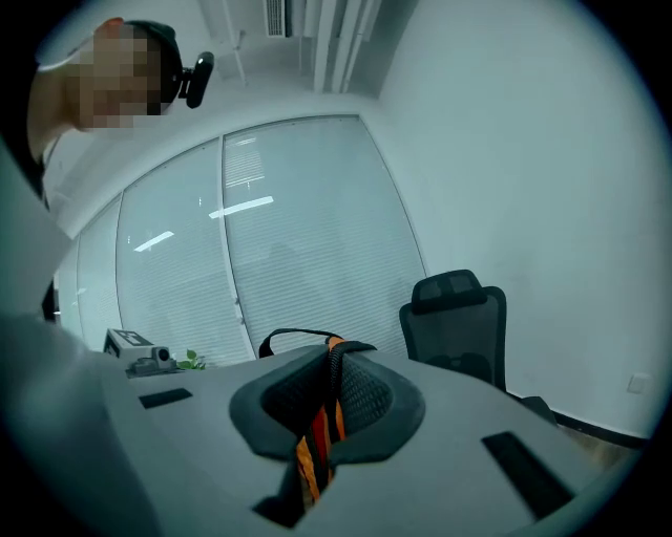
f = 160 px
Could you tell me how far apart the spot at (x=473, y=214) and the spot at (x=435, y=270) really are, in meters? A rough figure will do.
0.42 meters
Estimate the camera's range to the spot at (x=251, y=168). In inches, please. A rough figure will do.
34 inches
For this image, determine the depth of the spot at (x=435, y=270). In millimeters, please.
928 millimeters
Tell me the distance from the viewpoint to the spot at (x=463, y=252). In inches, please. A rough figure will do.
29 inches
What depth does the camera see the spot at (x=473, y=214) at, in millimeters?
636 millimeters
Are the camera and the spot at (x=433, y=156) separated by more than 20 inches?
Yes
